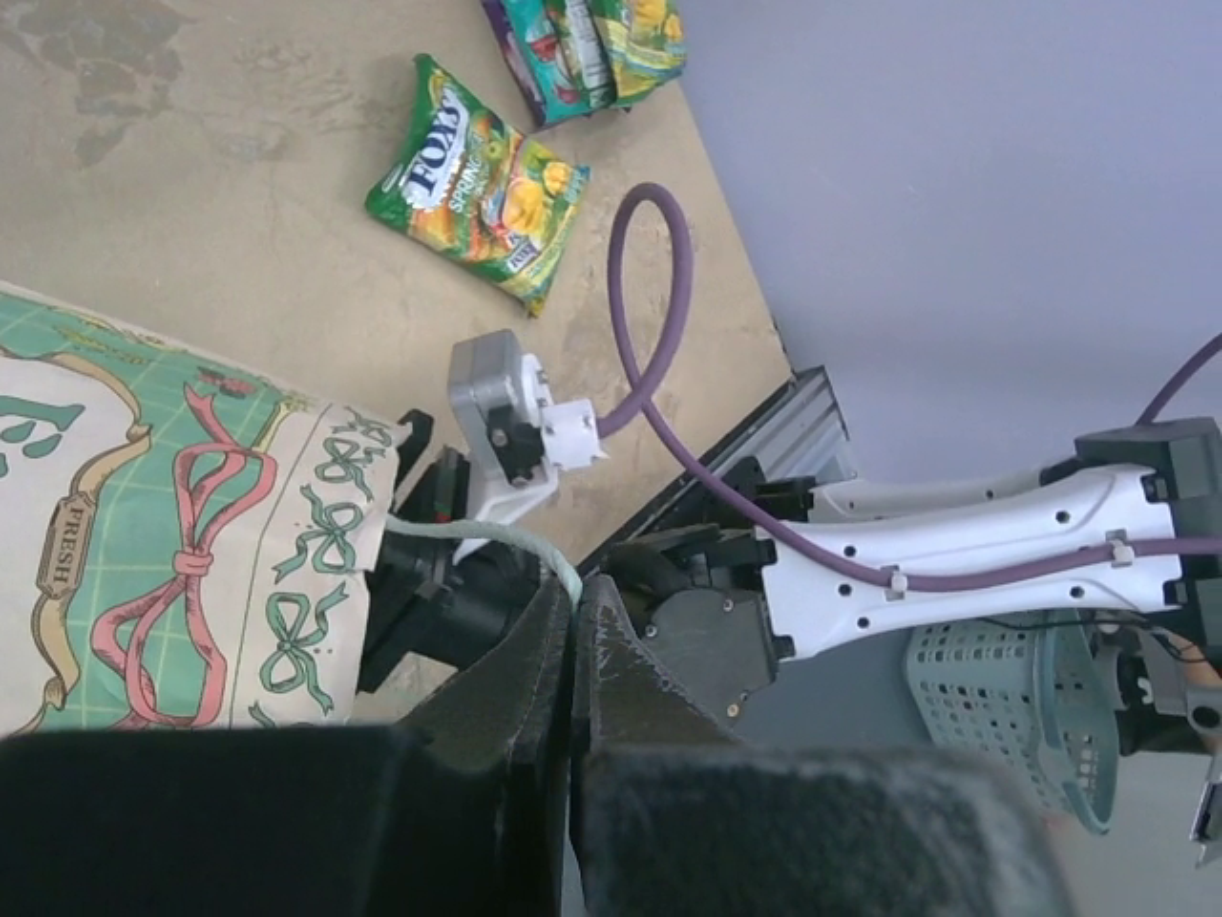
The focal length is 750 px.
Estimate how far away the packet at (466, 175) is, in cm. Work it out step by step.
Actual span ≈ 13.4 cm
Endpoints: (407, 139), (568, 239)
Apparent span = √((568 − 407)² + (239 − 139)²) = 190 px
Depth = focal length × actual span / apparent span = 750 × 13.4 / 190 = 52.9 cm
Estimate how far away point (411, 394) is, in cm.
51.0
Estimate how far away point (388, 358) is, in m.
0.501
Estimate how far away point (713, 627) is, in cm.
27.5
